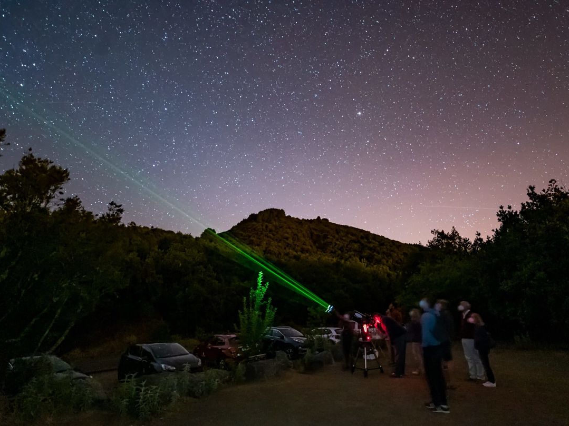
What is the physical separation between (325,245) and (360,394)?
59686mm

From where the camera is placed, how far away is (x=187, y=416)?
7717 millimetres

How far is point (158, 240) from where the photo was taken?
40782mm

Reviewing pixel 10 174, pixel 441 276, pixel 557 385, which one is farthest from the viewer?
pixel 441 276

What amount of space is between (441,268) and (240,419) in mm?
24445

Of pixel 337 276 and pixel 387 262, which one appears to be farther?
pixel 387 262

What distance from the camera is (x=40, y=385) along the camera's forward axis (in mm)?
7571

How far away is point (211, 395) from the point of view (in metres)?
9.37

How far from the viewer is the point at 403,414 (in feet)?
23.1

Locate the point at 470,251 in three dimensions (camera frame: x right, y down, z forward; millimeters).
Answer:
(13239, 2785, 32479)

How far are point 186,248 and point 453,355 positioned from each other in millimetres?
25823

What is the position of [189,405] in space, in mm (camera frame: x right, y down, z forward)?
(-1779, 3594, 8582)

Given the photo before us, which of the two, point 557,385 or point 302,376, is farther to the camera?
point 302,376

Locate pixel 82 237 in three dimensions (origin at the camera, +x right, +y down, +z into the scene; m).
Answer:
(-7.79, 0.96, 17.76)

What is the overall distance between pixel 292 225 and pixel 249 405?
64.5m

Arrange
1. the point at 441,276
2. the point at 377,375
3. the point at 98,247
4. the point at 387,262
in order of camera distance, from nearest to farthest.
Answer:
the point at 377,375, the point at 98,247, the point at 441,276, the point at 387,262

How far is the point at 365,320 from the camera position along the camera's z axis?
1124 cm

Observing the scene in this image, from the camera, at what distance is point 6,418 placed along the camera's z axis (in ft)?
22.2

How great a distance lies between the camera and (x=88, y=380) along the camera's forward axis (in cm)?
956

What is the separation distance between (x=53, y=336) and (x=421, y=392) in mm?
7948

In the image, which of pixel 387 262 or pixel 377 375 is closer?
pixel 377 375

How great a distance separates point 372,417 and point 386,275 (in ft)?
134

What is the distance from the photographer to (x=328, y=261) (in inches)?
1846
